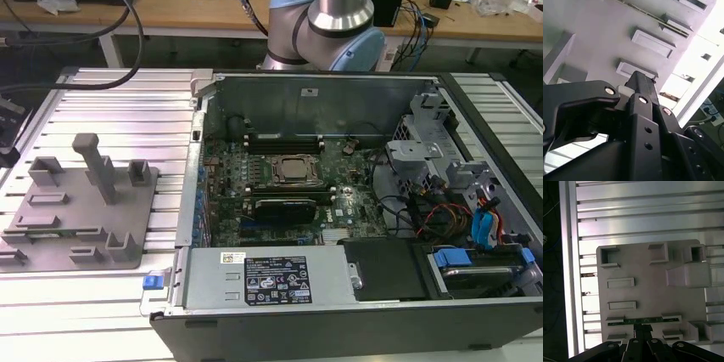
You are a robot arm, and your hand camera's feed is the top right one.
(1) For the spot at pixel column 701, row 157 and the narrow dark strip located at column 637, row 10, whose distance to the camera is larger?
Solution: narrow dark strip located at column 637, row 10
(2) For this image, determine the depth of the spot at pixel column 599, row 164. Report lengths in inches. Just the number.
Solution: 3.0
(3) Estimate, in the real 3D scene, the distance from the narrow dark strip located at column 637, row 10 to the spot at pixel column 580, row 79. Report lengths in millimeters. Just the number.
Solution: 114
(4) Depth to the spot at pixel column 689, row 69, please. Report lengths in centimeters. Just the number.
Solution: 32.5
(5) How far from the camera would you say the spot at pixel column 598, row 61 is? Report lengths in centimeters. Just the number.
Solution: 30.5
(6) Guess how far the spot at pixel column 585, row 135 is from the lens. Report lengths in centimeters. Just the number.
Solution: 11.0
